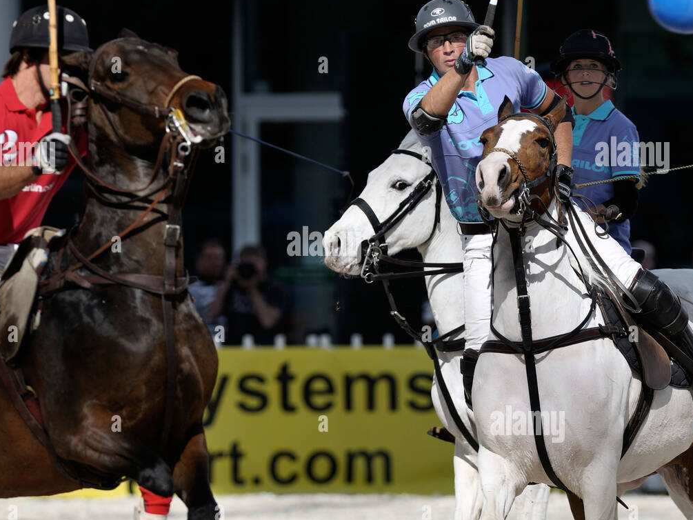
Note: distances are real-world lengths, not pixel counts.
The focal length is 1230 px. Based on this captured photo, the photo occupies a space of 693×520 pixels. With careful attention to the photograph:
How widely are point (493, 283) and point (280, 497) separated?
5441 mm

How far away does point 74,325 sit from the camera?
4.93 meters

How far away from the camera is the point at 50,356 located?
499 centimetres

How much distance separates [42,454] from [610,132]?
3.12m

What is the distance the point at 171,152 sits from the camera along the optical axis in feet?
15.7

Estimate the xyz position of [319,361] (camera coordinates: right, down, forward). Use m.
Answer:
(-0.22, 0.83, 10.00)

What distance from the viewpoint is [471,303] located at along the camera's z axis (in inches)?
210

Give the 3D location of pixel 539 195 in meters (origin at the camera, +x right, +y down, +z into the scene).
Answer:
(0.74, -0.25, 4.77)

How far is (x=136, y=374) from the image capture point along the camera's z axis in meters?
4.80

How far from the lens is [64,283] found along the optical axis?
5.00 meters

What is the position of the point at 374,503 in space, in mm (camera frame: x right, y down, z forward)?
(219, 1931, 9737)

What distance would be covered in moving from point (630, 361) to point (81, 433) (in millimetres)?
2193

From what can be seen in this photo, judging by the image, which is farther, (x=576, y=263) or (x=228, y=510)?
(x=228, y=510)

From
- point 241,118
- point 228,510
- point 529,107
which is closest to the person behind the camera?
point 529,107

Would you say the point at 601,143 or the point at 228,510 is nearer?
the point at 601,143

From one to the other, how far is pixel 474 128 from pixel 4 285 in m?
2.18

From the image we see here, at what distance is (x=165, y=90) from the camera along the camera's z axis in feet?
15.9

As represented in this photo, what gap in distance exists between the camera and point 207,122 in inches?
186

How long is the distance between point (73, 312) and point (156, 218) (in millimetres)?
504

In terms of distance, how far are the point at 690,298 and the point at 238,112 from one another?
9.06m

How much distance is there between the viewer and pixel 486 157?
457 cm

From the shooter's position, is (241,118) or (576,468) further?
(241,118)

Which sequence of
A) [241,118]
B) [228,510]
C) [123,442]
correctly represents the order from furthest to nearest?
[241,118] > [228,510] > [123,442]
